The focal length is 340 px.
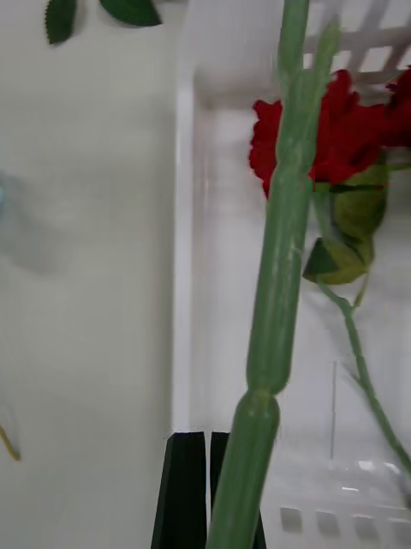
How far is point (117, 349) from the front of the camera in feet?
0.94

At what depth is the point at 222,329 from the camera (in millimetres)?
268

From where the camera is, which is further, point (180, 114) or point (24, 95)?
point (24, 95)

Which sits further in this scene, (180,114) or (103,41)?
(103,41)

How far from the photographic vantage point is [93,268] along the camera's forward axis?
0.29 metres

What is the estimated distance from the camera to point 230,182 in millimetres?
264

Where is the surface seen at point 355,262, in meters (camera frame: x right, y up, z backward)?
(0.106, 0.009, -0.229)

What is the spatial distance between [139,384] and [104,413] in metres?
0.04

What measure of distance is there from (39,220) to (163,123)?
13.8 cm

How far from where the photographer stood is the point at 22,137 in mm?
300

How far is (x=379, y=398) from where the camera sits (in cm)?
24.9

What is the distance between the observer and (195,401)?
0.26 metres

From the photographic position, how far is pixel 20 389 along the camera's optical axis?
11.92 inches

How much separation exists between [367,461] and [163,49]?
1.198 feet

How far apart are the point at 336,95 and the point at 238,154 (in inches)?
3.51

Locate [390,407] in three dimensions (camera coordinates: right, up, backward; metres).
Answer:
(0.141, -0.098, -0.247)
